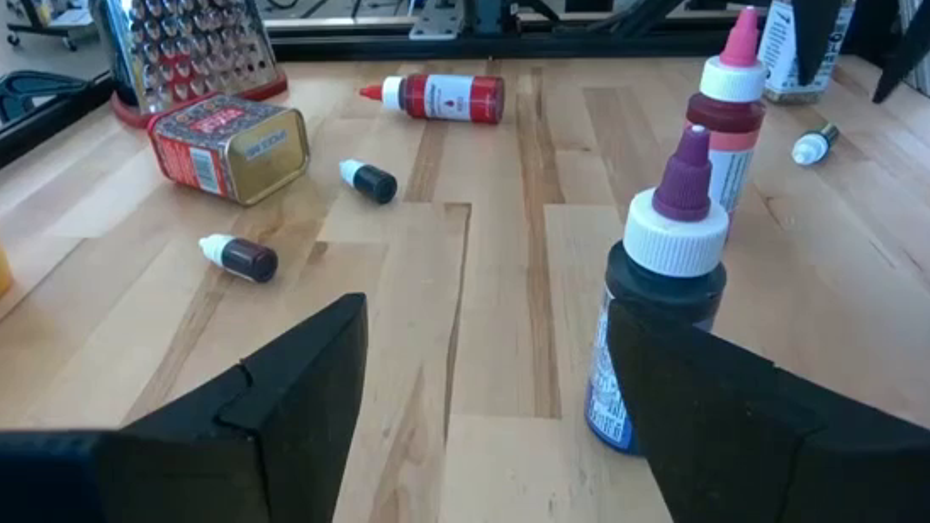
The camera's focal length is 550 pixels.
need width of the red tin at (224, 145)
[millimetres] 102
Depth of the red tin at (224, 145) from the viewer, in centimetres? 32.9
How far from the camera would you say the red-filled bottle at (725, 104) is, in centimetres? 25.6
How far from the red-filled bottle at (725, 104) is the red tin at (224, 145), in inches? 10.7
